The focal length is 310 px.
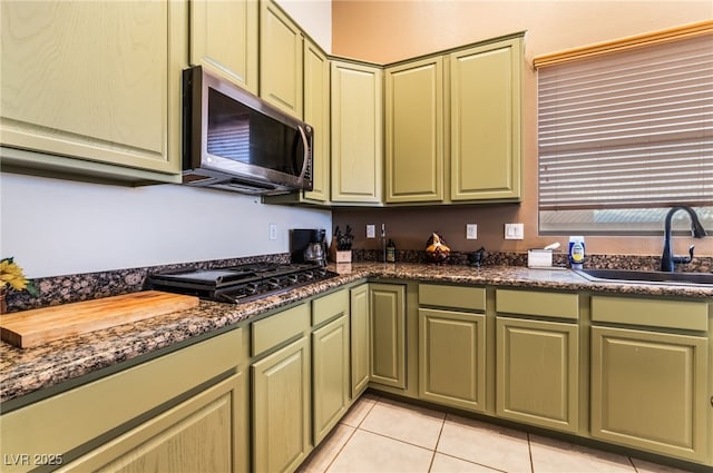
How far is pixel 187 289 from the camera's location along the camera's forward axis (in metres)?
1.25

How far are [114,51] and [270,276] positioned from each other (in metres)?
0.98

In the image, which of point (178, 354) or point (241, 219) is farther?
point (241, 219)

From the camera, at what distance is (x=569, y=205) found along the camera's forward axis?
2.24 meters

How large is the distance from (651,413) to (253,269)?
81.8 inches

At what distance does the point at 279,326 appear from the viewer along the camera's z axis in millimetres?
1269

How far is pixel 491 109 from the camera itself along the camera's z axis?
2.09 meters

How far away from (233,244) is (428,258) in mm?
1419

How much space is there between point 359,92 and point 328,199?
2.80ft

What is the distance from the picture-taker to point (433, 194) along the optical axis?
2.27 m

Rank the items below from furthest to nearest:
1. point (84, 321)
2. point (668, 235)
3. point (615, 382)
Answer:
point (668, 235), point (615, 382), point (84, 321)

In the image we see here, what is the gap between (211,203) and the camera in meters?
1.69

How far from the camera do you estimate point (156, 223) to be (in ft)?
4.61

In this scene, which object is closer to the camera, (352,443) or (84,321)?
(84,321)

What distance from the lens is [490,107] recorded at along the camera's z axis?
2.09 metres

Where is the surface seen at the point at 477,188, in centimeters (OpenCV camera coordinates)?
(83, -33, 214)

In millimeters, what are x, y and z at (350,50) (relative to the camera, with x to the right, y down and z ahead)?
(-57, -1725, 2902)

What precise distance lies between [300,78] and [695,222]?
2.53m

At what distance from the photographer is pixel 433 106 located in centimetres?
225

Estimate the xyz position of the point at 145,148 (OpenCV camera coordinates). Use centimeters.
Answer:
(-73, -30, 108)

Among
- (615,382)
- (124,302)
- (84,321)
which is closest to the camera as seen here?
(84,321)

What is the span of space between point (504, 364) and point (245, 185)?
1.74 metres
